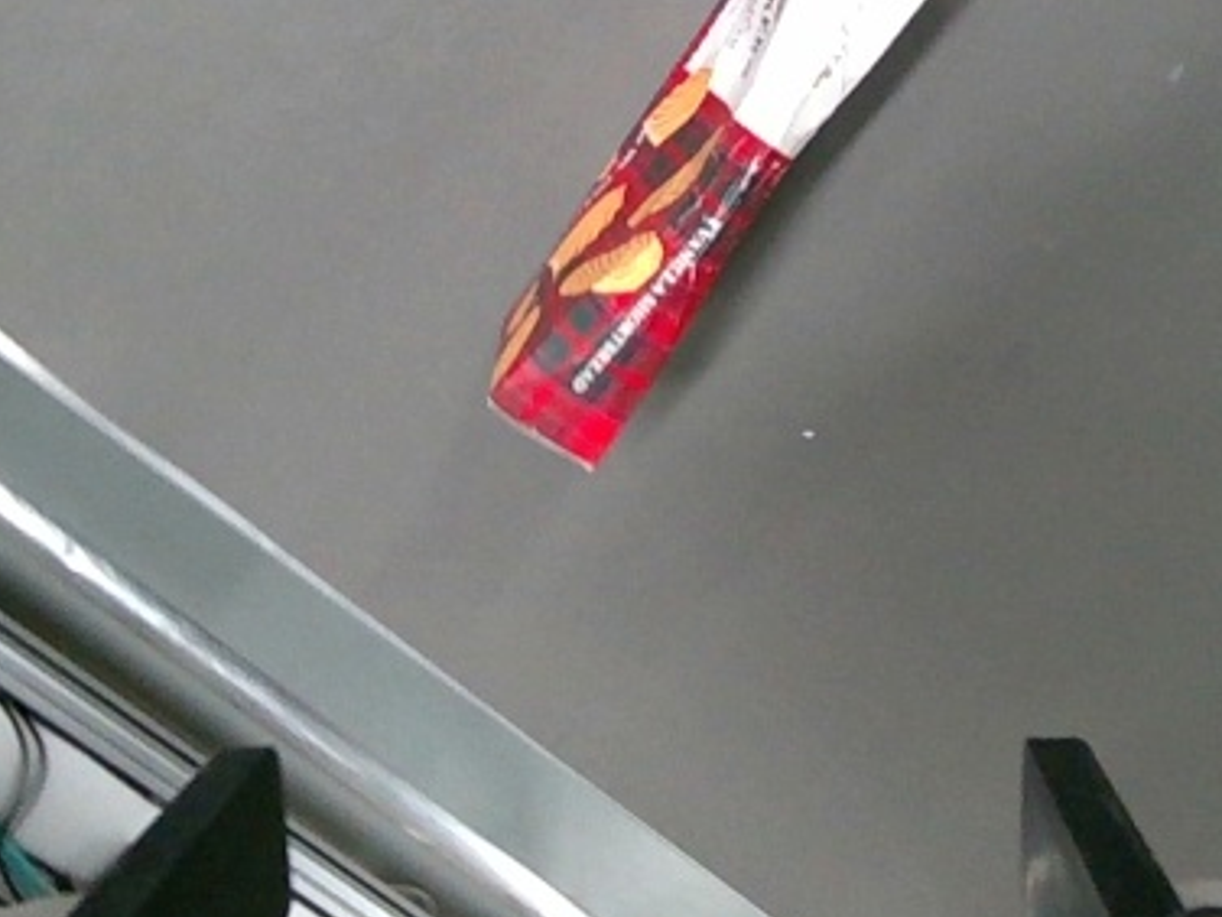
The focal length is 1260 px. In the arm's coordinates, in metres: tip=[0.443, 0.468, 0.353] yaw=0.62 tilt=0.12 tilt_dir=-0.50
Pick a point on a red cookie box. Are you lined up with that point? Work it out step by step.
Red cookie box: pixel (736, 157)
Where the gripper would land: (652, 313)
Error right in the picture ≈ 0.026 m
Error up in the picture ≈ 0.047 m
Picture right, in the arm's axes = (cos(yaw), sin(yaw)) = (cos(0.62), sin(0.62)) = (0.814, 0.581)
Picture up, in the arm's axes = (-sin(yaw), cos(yaw)) = (-0.581, 0.814)
Move = error right * picture right + error up * picture up = 0.026 * (0.814, 0.581) + 0.047 * (-0.581, 0.814) = (-0.006, 0.053) m
Target = tip + move = (0.443, 0.468) + (-0.006, 0.053) = (0.437, 0.521) m
Distance to move = sqrt((-0.006)^2 + 0.053^2) = 0.053 m
Lined up (within 0.02 m)? 0.053 >= 0.02, so no
